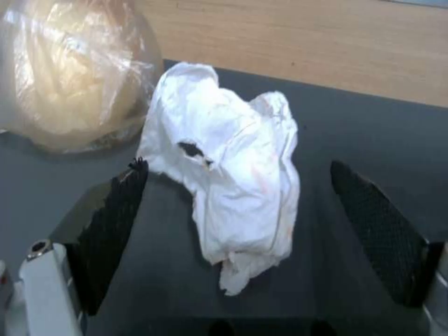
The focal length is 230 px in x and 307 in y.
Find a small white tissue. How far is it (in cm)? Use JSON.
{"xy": [240, 176], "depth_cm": 8.9}
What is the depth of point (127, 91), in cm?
12.3
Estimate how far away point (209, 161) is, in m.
0.092
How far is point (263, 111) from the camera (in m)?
0.111
